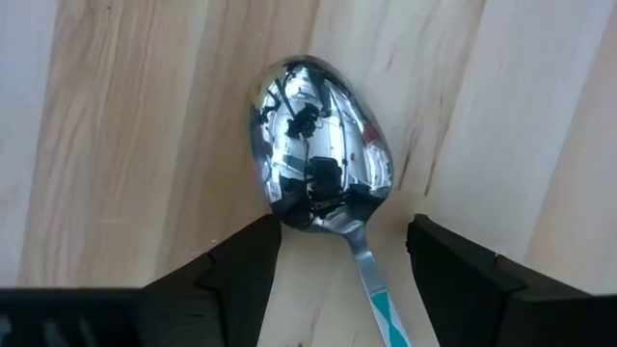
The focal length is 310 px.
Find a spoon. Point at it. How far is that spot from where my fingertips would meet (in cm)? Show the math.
Where the fingertips would meet: at (342, 229), depth ≈ 10.9 cm
Spoon: at (323, 145), depth ≈ 9.2 cm
Forward = object depth - fingertip depth = 9.2 - 10.9 = -1.7 cm
Right of the fingertips ≈ -0.7 cm
Down from the fingertips ≈ -2.8 cm
Total distance = √(forward² + right² + down²) = √((-1.7)² + (-0.7)² + (-2.8)²) = 3.3 cm
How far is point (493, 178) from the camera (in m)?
0.109
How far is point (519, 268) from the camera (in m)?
0.068
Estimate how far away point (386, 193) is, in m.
0.095
